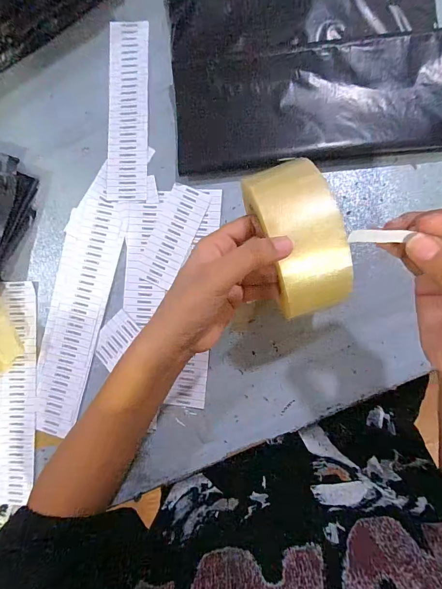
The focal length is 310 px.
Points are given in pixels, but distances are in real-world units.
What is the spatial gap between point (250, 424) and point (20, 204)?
33.5 centimetres

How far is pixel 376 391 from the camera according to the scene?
311mm

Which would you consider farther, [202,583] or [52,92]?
[52,92]

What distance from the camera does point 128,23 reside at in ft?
1.150

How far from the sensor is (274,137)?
0.321 metres

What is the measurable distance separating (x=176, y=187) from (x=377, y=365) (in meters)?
0.277

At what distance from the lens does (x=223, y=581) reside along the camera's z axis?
20.4 cm

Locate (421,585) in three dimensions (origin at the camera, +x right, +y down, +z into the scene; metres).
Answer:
(0.117, 0.170, 0.183)

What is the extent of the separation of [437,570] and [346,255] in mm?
199

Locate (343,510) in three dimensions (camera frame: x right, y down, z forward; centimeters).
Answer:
(9.7, 17.1, 24.7)

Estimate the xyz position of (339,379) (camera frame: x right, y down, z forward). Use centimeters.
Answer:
(11.9, 8.6, 31.4)

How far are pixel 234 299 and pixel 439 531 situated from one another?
223mm

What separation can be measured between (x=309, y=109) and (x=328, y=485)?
0.357 m

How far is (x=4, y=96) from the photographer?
349 mm

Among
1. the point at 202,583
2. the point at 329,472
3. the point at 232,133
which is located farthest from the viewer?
the point at 232,133

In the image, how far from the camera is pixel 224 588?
0.200 meters

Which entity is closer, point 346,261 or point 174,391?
point 346,261

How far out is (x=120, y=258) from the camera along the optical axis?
335 mm

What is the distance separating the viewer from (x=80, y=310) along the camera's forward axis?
13.25 inches

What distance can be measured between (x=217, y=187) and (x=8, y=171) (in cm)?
21.8

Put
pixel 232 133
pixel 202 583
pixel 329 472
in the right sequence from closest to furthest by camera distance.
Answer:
1. pixel 202 583
2. pixel 329 472
3. pixel 232 133

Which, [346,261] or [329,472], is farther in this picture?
[329,472]

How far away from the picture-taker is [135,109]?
1.132ft
